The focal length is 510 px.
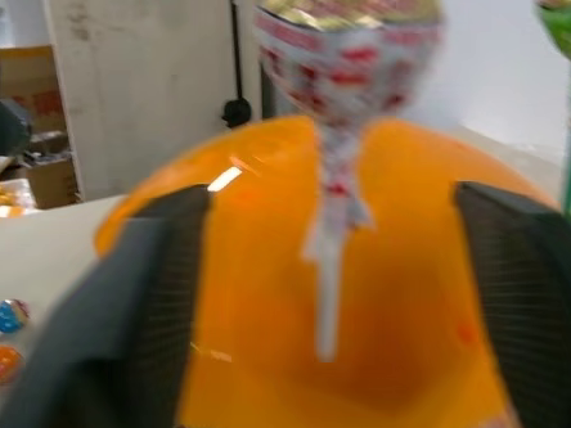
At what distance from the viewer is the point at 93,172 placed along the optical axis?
1.031m

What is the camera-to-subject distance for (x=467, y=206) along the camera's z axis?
93mm

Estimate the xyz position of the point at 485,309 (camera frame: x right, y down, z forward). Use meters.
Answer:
(0.034, 0.016, 0.086)

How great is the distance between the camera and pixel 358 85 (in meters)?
0.085

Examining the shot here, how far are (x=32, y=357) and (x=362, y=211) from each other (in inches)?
2.32

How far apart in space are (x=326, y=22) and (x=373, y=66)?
1.1cm

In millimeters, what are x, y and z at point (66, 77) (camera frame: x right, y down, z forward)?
(-404, -251, 929)

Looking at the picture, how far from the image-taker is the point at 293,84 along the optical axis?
8.9cm

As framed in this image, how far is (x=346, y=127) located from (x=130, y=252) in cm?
4.5

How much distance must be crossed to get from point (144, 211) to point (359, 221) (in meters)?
0.039

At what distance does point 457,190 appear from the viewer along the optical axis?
0.095 meters

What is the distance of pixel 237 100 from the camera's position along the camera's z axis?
3.416ft

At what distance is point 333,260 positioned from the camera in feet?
0.311

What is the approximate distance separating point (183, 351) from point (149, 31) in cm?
96.5

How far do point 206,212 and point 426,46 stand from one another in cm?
4.9

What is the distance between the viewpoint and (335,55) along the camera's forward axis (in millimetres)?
82

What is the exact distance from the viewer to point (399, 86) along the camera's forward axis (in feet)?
0.284

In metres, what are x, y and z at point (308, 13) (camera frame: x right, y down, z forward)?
(0.004, -0.034, 0.083)
